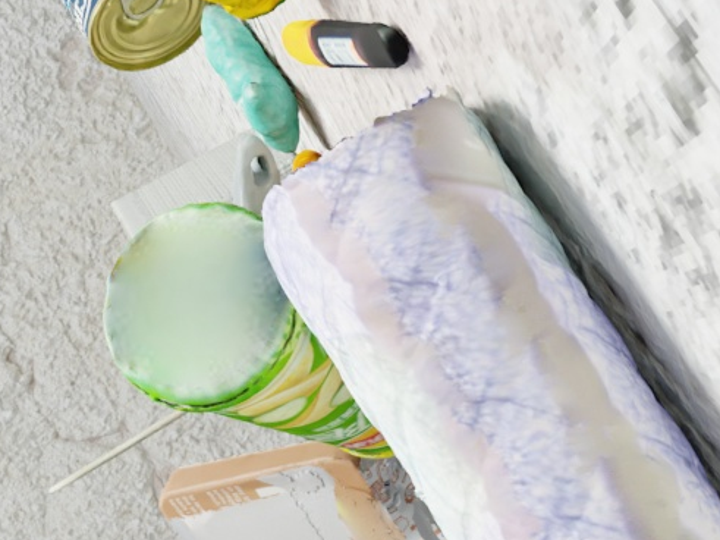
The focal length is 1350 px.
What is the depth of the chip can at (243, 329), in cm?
53.6
